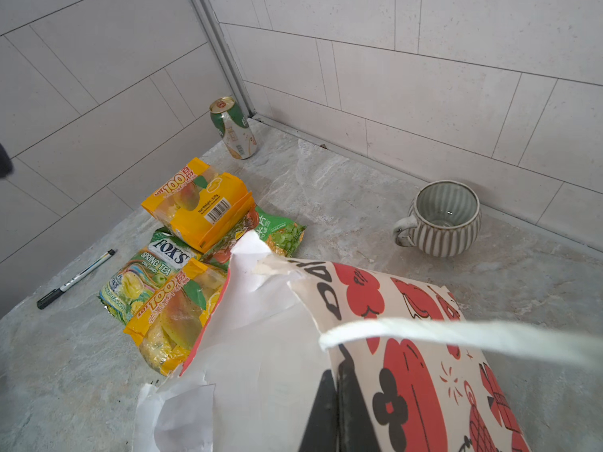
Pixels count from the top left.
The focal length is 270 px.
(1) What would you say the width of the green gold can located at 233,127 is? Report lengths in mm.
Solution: About 60 millimetres.
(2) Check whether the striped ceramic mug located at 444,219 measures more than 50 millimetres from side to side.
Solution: Yes.
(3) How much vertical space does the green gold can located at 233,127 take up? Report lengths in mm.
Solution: About 116 millimetres.
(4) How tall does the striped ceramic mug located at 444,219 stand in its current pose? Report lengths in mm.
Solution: About 77 millimetres.
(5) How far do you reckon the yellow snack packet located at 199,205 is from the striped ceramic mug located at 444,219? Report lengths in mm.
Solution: About 413 millimetres.
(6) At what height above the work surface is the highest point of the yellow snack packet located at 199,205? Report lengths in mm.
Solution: About 76 millimetres.
